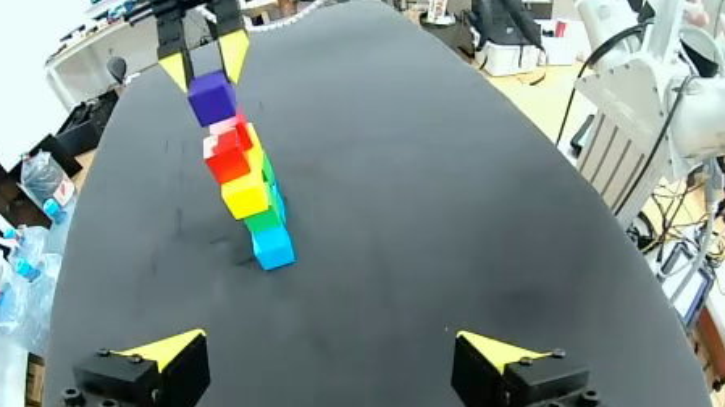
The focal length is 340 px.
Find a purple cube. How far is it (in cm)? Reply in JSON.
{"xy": [210, 92], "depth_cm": 22.8}
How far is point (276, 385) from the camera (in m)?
0.249
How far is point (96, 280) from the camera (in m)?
0.348
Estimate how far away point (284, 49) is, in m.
0.631
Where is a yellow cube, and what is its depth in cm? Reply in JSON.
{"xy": [246, 196], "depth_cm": 26.7}
